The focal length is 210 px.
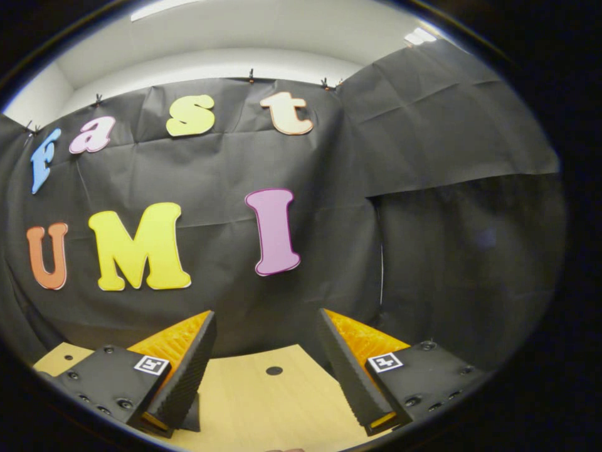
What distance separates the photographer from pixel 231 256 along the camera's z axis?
661 millimetres

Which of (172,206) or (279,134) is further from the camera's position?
(279,134)

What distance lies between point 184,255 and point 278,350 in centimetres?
57.2

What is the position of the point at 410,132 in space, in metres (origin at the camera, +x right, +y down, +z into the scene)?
(0.490, -0.444, 0.689)

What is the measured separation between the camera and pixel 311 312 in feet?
2.501

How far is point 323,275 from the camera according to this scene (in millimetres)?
795

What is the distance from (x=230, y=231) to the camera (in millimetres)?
678

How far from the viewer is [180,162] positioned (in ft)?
2.270

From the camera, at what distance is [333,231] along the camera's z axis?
83.4 cm

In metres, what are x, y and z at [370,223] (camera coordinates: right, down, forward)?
(0.324, -0.016, 0.893)

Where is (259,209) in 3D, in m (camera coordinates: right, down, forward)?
(-0.145, -0.065, 0.706)

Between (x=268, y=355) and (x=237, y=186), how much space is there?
0.776 m

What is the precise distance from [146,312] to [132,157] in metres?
0.749

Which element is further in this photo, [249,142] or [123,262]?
[249,142]

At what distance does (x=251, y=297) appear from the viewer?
2.202 feet

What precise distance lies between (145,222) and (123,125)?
682 millimetres

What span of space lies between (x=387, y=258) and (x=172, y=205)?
3.039ft

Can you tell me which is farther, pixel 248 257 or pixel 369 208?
pixel 369 208

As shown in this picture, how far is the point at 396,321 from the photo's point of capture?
29.42 inches

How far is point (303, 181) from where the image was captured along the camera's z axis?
0.823 meters

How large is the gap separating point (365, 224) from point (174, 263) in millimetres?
798
